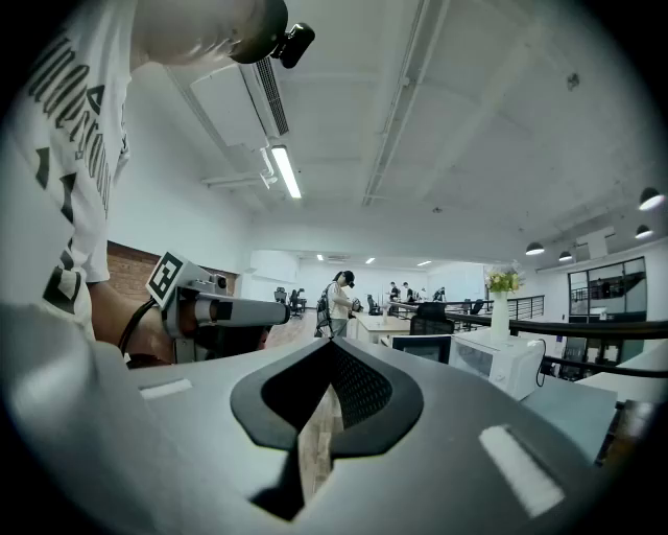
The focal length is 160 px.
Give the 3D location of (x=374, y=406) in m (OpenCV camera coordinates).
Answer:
(0.019, 0.072, 0.065)

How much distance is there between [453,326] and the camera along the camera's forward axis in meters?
1.043

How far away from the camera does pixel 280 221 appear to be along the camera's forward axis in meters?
3.410

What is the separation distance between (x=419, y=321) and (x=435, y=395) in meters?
1.503

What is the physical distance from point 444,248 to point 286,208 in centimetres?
367.5

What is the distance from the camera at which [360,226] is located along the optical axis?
10.986ft

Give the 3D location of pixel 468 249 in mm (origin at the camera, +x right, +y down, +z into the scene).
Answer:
(3064, -438, 3090)

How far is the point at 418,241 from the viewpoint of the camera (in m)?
3.219

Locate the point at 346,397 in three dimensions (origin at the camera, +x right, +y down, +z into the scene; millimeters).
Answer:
(6, 85, 87)

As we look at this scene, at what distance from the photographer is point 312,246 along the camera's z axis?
11.116ft

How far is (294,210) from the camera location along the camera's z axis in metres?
3.402

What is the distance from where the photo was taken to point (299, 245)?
339.2 centimetres

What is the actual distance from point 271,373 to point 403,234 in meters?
3.594

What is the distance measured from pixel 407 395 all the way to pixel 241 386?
0.068 meters

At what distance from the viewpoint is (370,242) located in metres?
3.339

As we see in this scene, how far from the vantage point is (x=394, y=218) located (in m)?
3.268
